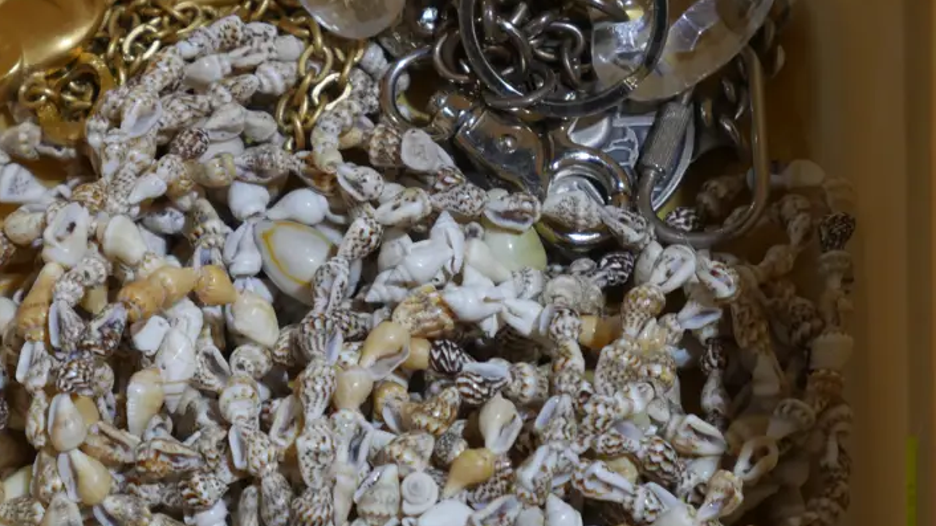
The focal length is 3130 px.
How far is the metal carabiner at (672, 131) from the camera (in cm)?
46.6
